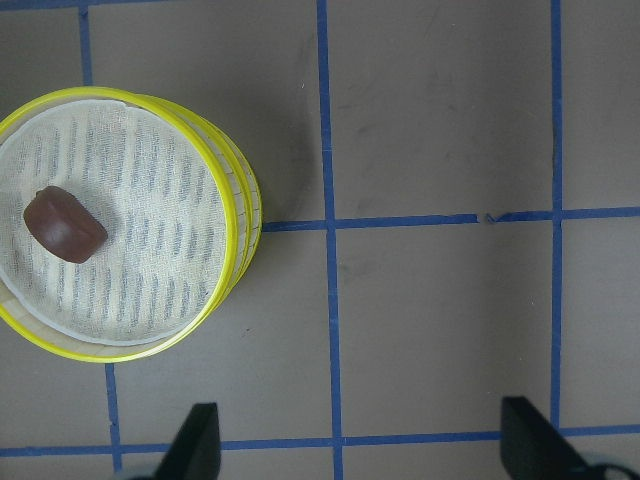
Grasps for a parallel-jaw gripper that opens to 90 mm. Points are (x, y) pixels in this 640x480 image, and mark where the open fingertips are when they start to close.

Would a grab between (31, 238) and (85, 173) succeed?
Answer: Yes

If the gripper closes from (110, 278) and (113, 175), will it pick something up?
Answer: No

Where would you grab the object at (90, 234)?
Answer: [[42, 254], [107, 188]]

